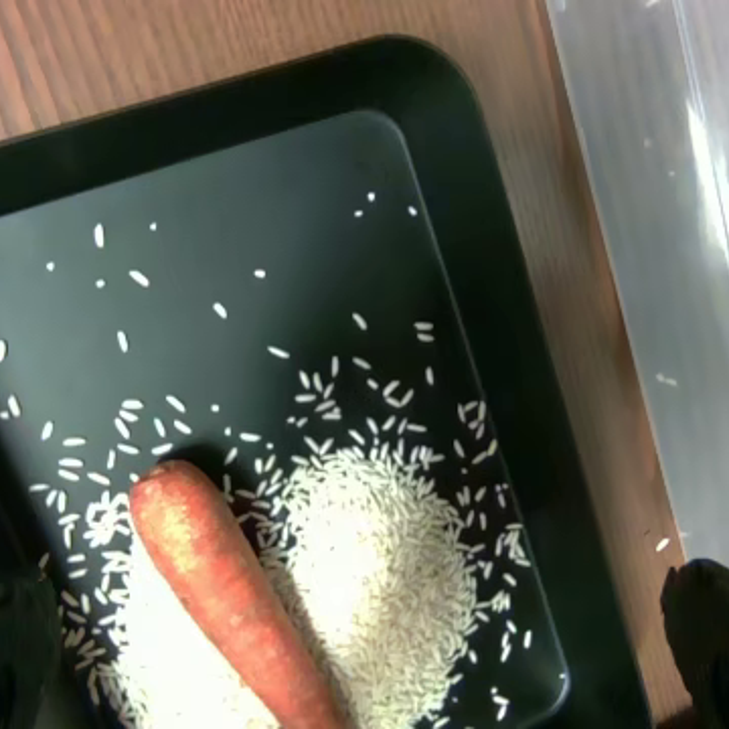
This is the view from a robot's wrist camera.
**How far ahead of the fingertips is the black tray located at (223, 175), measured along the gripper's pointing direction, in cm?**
~14.9 centimetres

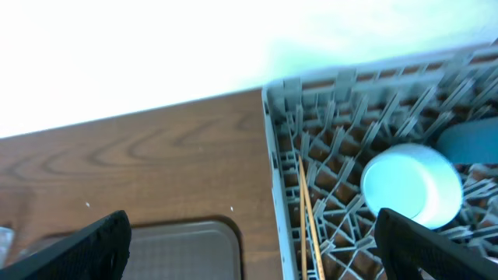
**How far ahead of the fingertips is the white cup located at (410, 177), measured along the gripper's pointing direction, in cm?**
~19.5 centimetres

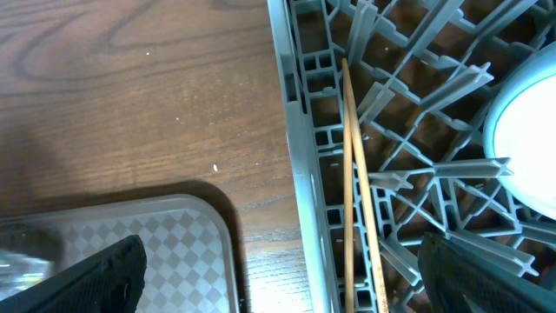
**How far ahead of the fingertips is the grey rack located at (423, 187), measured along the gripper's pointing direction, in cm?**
~12.6 centimetres

